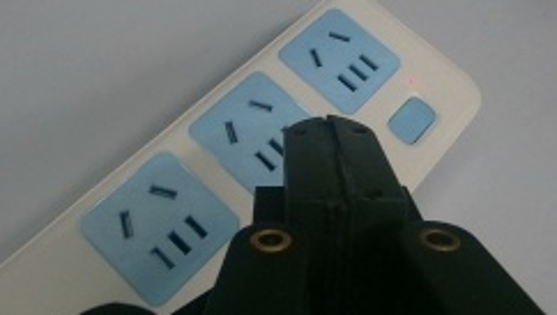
The camera depth at pixel x=360, y=26 is eighteen centimetres.
Pixel x=353, y=212 lies at a distance from the power strip near x=252, y=162 of about eight centimetres.
Pixel x=431, y=313 sits six centimetres from the camera.
The estimated depth of the small blue switch near x=413, y=120 from the camera is seventeen centimetres.
As far as I can tell, the power strip near x=252, y=162 is sixteen centimetres from the camera.
